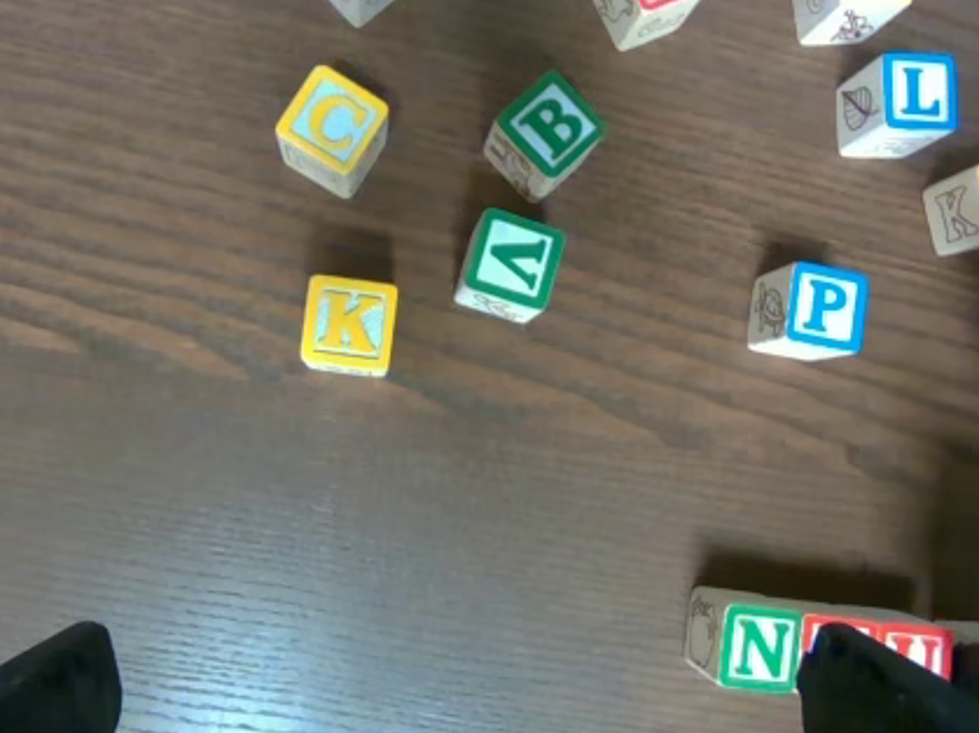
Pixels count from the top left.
Operator: Judging by the image, how wide do you think the yellow-topped cube at x=351, y=304 is? Tell me briefly.
Robot: Around 31 mm across.
Operator: How far away from the viewer does the yellow-topped cube at x=351, y=304 sit? Tell me briefly.
Robot: It's about 259 mm away.
